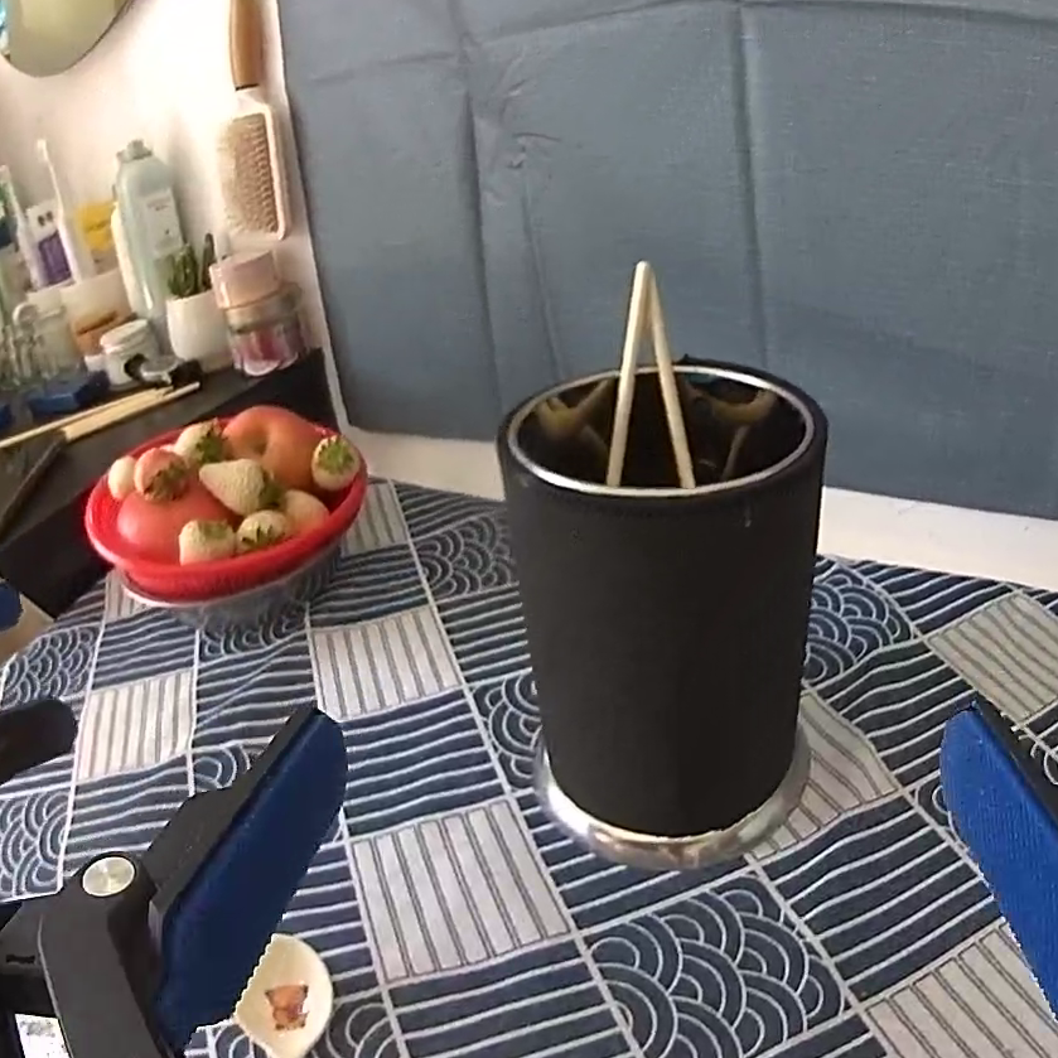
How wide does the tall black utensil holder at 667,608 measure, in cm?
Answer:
Measured across, the tall black utensil holder at 667,608 comes to 9 cm.
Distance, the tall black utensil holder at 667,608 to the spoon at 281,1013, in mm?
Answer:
As the crow flies, the tall black utensil holder at 667,608 to the spoon at 281,1013 is 206 mm.
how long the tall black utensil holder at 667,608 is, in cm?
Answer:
Along its longest axis, the tall black utensil holder at 667,608 measures 19 cm.
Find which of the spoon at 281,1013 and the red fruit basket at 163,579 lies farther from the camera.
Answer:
For the spoon at 281,1013 versus the red fruit basket at 163,579, the deeper object is the red fruit basket.
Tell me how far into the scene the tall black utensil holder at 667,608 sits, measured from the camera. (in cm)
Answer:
The tall black utensil holder at 667,608 sits 23 cm from the camera.
